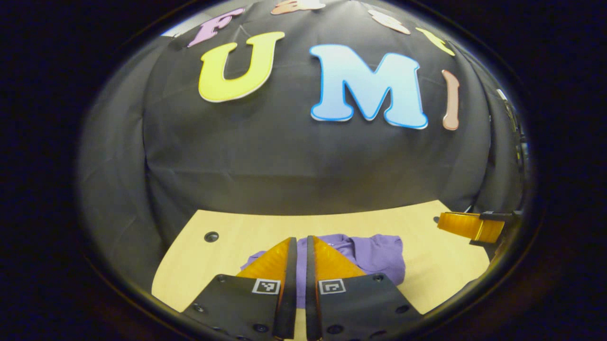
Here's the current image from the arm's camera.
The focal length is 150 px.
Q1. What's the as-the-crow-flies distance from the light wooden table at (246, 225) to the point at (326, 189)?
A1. Measured point to point, the light wooden table at (246, 225) and the point at (326, 189) are 0.324 m apart.

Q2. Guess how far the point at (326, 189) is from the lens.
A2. Measured from the camera, the point at (326, 189) is 0.522 m away.

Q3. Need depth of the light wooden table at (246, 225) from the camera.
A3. The z-distance from the camera to the light wooden table at (246, 225) is 0.486 m.

